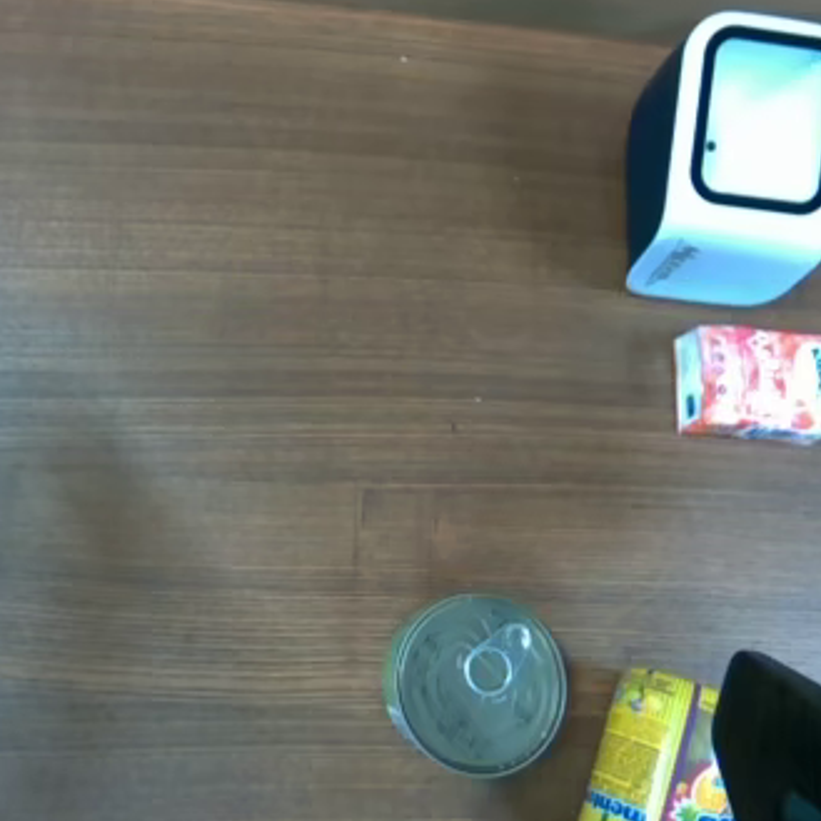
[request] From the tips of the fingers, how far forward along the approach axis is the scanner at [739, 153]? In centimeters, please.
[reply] roughly 32.9 centimeters
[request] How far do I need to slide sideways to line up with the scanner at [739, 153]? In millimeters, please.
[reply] right 204 millimeters
